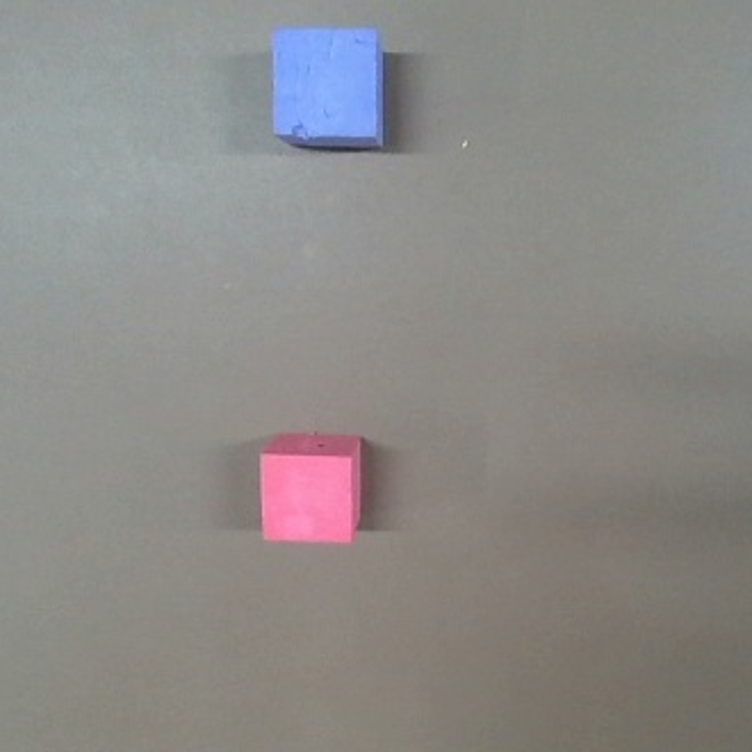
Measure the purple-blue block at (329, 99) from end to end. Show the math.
Real span ≈ 6.4 cm
Edge pixels: (329, 28), (329, 146)
Span in the image = 146 - 28 = 118 px
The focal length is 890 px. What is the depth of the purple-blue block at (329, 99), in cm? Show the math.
Distance = focal length × real span / span in the image = 890 × 6.4 / 118 = 48.3 cm
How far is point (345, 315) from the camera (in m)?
0.604
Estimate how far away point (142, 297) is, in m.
0.604
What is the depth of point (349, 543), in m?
0.648
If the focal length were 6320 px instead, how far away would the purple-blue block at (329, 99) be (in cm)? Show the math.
Distance = focal length × real span / span in the image = 6320 × 6.4 / 118 = 342.8 cm
